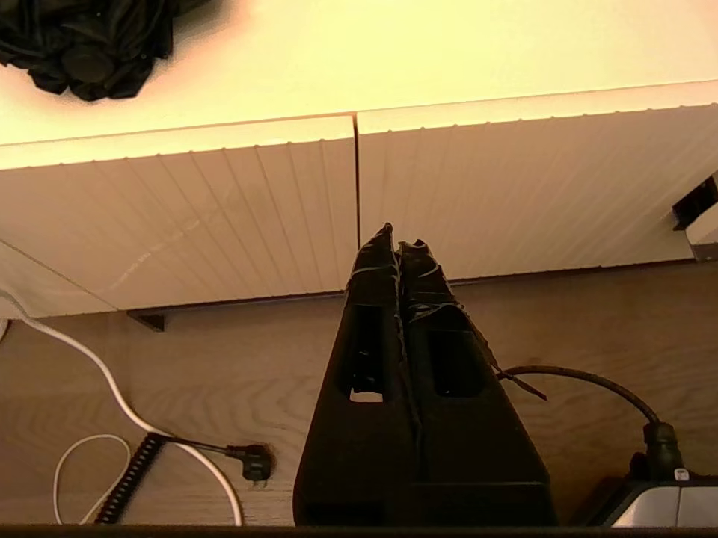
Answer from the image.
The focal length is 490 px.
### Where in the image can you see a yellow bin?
I can't see the yellow bin here.

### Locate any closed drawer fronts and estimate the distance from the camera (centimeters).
(166, 209), 42.4 centimeters

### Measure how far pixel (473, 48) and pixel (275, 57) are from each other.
They're about 15.0 centimeters apart.

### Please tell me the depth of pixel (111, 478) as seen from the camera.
Approximately 76.5 centimeters.

